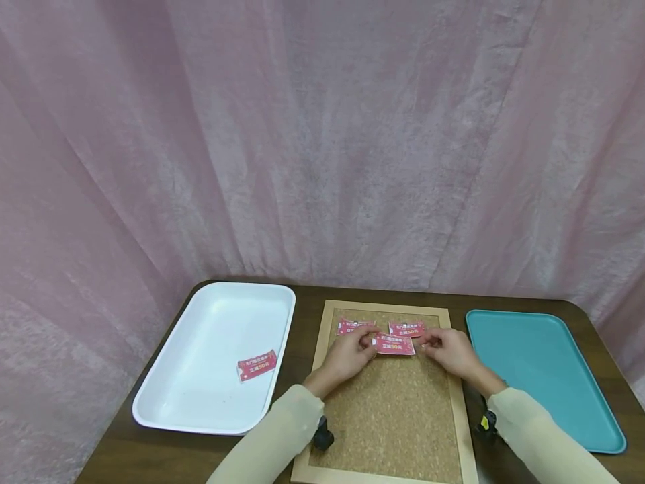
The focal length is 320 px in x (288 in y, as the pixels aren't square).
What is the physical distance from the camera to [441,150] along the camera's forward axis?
538 mm

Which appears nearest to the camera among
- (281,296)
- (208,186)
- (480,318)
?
(208,186)

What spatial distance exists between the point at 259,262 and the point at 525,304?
0.70 metres

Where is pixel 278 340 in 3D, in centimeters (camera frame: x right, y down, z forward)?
(-10.5, 25.7, 77.3)

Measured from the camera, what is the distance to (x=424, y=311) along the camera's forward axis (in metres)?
0.78

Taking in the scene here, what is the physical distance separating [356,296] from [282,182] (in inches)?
15.94

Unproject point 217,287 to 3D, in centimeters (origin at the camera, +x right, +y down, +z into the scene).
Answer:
(-26.3, 12.7, 82.6)

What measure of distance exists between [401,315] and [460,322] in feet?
0.46

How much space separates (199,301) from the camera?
30.73 inches

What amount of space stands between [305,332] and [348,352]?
0.786 ft

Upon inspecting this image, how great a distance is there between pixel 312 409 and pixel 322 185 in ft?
1.41

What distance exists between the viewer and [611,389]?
0.61 m

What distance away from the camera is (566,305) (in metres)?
0.80

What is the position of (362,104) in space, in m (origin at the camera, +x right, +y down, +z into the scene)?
(0.062, -0.238, 0.504)

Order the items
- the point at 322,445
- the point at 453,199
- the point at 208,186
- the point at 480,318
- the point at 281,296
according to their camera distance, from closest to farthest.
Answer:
the point at 322,445, the point at 453,199, the point at 208,186, the point at 480,318, the point at 281,296

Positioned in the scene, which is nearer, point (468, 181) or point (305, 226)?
point (468, 181)

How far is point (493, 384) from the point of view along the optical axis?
517mm

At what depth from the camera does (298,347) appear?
78.5 cm

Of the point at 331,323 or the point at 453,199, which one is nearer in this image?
the point at 453,199

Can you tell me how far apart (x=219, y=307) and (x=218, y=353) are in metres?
0.12

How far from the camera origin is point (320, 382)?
56.2cm

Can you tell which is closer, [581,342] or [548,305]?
[581,342]

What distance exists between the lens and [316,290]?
93.6 centimetres
